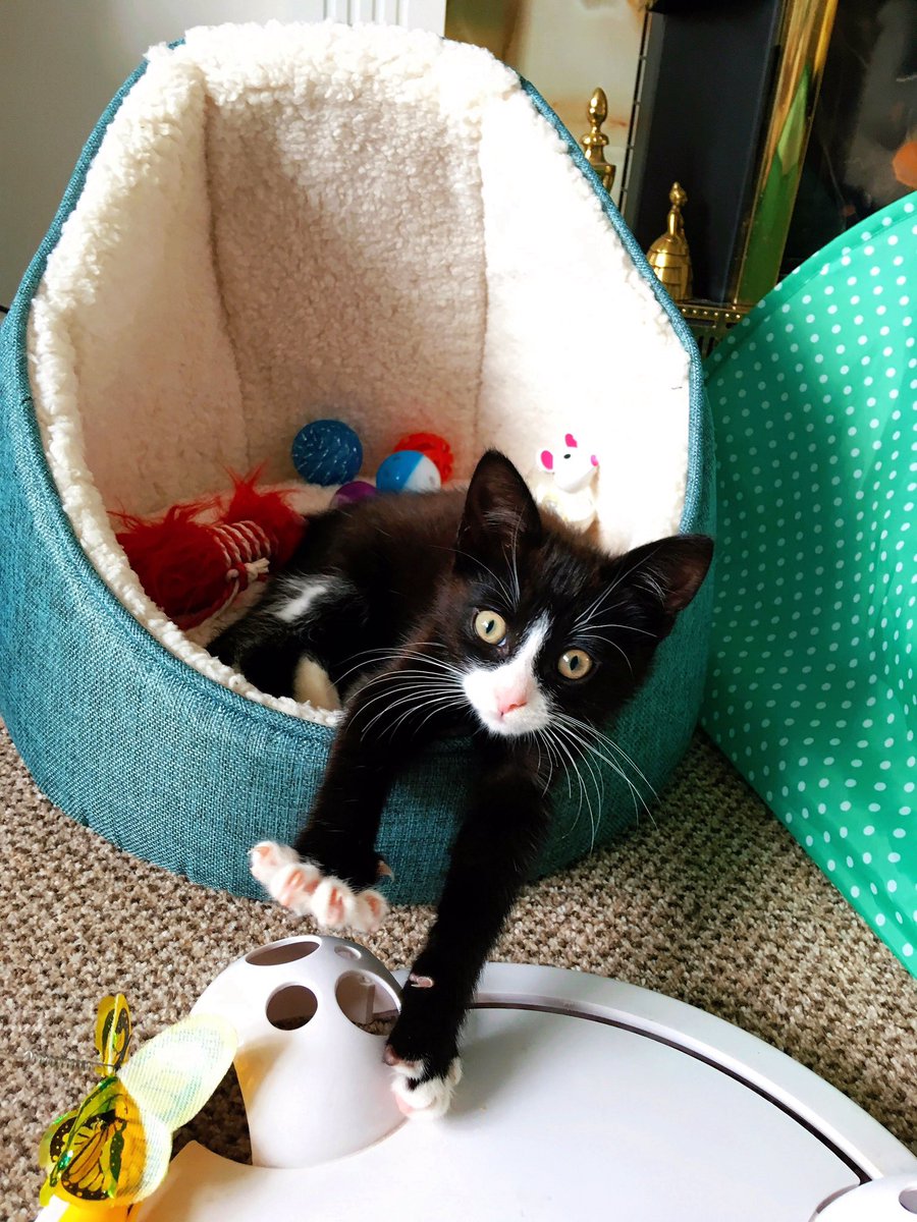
[INFO] depth to the red feather toy @ (210, 549): 65.4 cm
[INFO] depth to the red and white cat toy @ (569, 483): 70.3 cm
[INFO] depth to the tuxedo kitten: 51.7 cm
[INFO] depth to point (280, 608): 61.7 cm
[INFO] depth to point (126, 858): 56.2 cm
[INFO] depth to point (177, 113): 65.2 cm
[INFO] point (197, 371) observed depth: 72.0 cm
[INFO] the red and white cat toy @ (569, 483) to the red feather toy @ (210, 549) straight line: 18.4 cm
